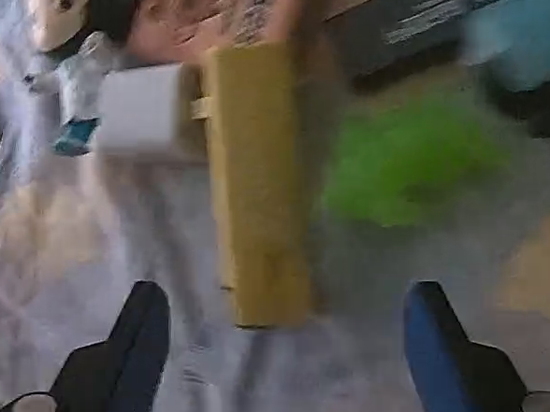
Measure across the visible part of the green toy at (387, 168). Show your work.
True span ~ 4.5 cm
Edges: (325, 185), (493, 141)
Span in the image = sqrt((493 - 325)**2 + (185 - 141)**2) = 174 px
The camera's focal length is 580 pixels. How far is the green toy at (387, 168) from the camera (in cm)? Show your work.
Depth = focal length * true span / span in the image = 580 * 4.5 / 174 = 15.0 cm
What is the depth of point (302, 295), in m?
0.155
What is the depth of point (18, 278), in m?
0.205
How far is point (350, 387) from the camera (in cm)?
15.4
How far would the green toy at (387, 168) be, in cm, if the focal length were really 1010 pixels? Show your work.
Depth = focal length * true span / span in the image = 1010 * 4.5 / 174 = 26.1 cm
